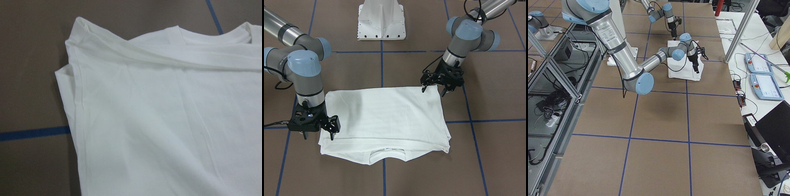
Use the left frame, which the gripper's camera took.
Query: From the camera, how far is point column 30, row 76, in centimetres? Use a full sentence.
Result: In camera coordinates, point column 30, row 76 has a depth of 24.2 cm.
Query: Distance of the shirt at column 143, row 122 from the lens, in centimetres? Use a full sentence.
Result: In camera coordinates, the shirt at column 143, row 122 has a depth of 23.8 cm.
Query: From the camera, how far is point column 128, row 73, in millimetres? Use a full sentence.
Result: The camera sees point column 128, row 73 at a depth of 267 mm.
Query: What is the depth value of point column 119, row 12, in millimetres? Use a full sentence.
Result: Point column 119, row 12 lies at roughly 314 mm from the camera.
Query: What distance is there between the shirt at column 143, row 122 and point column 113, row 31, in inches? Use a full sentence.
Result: Going straight from the shirt at column 143, row 122 to point column 113, row 31 covers 6.1 in.
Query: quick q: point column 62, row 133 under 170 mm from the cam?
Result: No
